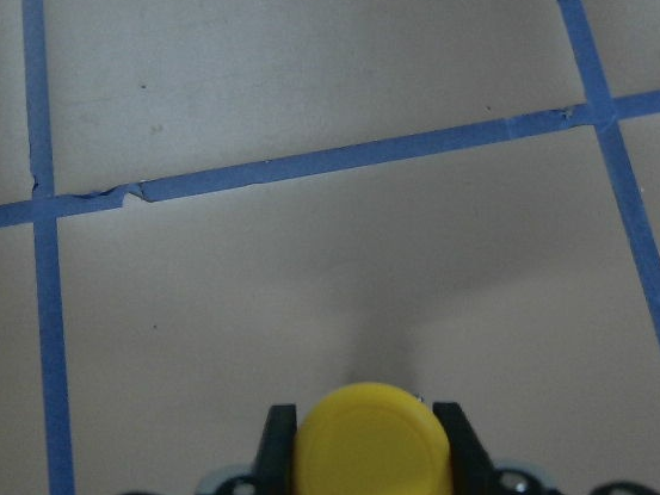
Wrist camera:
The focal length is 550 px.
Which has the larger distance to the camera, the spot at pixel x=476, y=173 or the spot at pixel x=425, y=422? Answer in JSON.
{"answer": "spot at pixel x=476, y=173"}
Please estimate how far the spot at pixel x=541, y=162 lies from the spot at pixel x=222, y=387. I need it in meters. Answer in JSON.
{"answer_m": 0.159}
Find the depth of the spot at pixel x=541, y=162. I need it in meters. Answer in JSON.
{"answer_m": 0.230}
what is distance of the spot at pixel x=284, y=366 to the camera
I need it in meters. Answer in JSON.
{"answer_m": 0.221}
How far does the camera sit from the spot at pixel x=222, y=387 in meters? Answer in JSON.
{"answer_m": 0.221}
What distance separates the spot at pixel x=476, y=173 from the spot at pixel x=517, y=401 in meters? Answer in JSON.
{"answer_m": 0.092}
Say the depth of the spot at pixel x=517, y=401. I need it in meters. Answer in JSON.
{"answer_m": 0.212}
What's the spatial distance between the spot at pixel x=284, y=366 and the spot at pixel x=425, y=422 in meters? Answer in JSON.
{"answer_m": 0.096}
